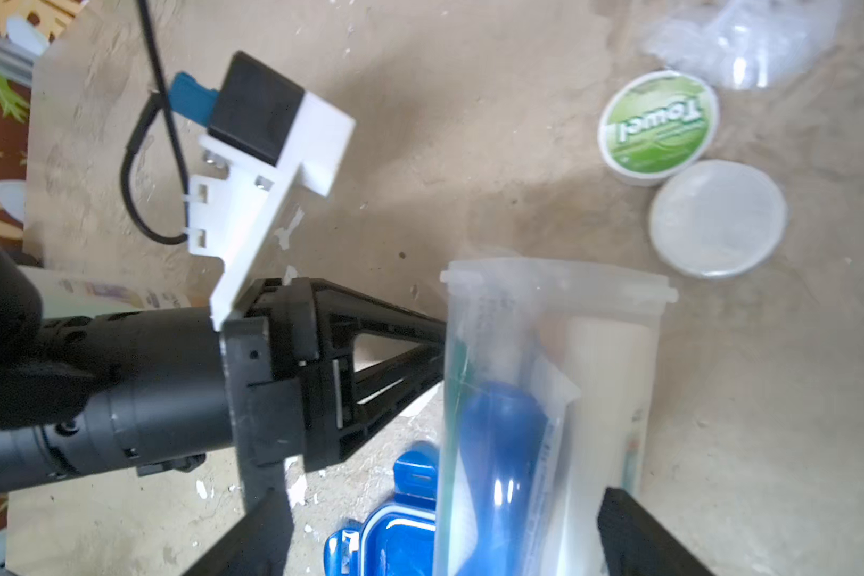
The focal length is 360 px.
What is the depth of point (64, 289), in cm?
22.9
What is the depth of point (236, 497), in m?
0.285
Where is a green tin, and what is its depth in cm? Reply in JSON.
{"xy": [656, 128], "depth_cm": 16.0}
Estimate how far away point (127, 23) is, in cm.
43.2
